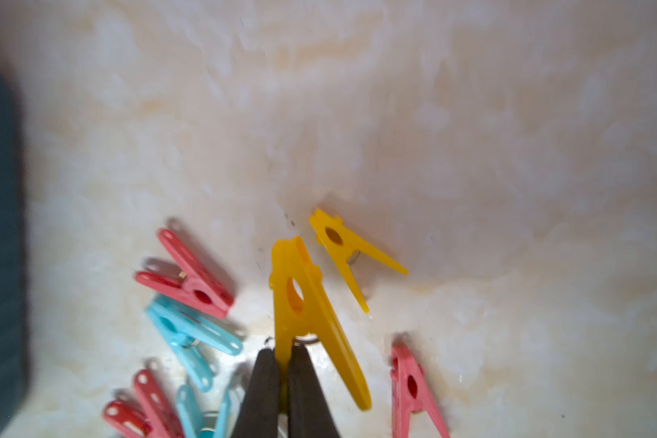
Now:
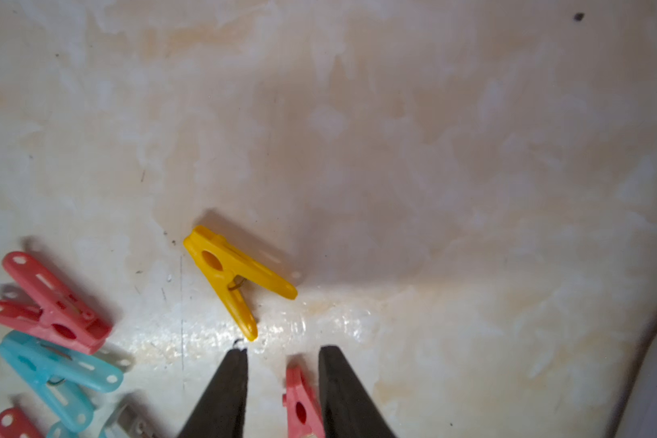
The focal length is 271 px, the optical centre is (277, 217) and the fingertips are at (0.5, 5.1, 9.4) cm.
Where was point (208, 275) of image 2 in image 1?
[329, 249]
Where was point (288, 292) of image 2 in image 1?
[402, 268]
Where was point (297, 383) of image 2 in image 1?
[409, 357]
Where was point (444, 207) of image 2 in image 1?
[546, 193]
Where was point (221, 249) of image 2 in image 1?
[342, 226]
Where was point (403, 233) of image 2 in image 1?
[506, 217]
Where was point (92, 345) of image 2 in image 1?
[224, 310]
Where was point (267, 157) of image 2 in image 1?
[378, 148]
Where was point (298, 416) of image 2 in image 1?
[409, 390]
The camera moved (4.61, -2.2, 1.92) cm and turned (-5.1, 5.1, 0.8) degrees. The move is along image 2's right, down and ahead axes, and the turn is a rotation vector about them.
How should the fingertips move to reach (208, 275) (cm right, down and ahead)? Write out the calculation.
Same point in image 1: (329, 249)
Lens distortion: small
Without the rotation = (329, 249) rotated by (5.1, -5.1, -0.8) degrees = (304, 224)
Disparity in x = 304 - 208 = 96 px
Pixels from centre = 304 - 277 = 27 px
Depth = (focal length · move right - pixels from centre · move ahead) / disparity = (271 · 4.61 - 27 · 1.92) / 96 = (1249.31 - 51.84) / 96 = 1197.47 / 96 = 12.5 cm
Right of the camera ≈ -3.2 cm
Down from the camera ≈ 2.5 cm
Offset = (right, down, depth) - fingertips = (-3.2, 2.5, 12.5) - (0.5, 5.1, 9.4) = (-3.7, -2.6, 3.1) cm
Between the fingers? no
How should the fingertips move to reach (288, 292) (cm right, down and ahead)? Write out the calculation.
Same point in image 1: (402, 268)
Lens distortion: small
Without the rotation = (402, 268) rotated by (5.1, -5.1, -0.8) degrees = (373, 241)
Disparity in x = 373 - 288 = 85 px
Pixels from centre = 373 - 277 = 96 px
Depth = (focal length · move right - pixels from centre · move ahead) / disparity = (271 · 4.61 - 96 · 1.92) / 85 = (1249.31 - 184.32) / 85 = 1064.99 / 85 = 12.5 cm
Right of the camera ≈ 0.5 cm
Down from the camera ≈ 3.2 cm
Offset = (right, down, depth) - fingertips = (0.5, 3.2, 12.5) - (0.5, 5.1, 9.4) = (0.0, -1.9, 3.1) cm
Between the fingers? no
